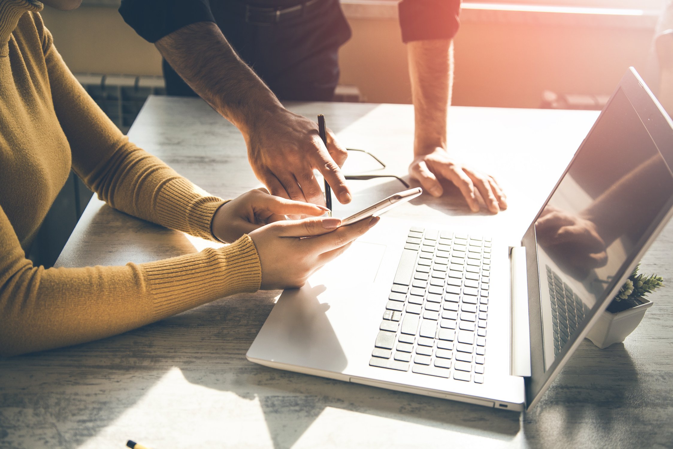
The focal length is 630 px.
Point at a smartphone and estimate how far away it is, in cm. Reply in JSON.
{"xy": [383, 205], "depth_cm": 78.4}
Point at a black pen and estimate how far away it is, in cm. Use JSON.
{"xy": [324, 141], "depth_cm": 99.8}
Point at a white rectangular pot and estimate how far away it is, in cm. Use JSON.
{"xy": [617, 325], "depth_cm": 79.5}
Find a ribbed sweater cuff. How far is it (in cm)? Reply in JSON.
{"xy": [203, 277], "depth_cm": 83.0}
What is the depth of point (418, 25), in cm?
133.1
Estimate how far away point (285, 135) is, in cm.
100.1
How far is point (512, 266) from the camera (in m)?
0.934
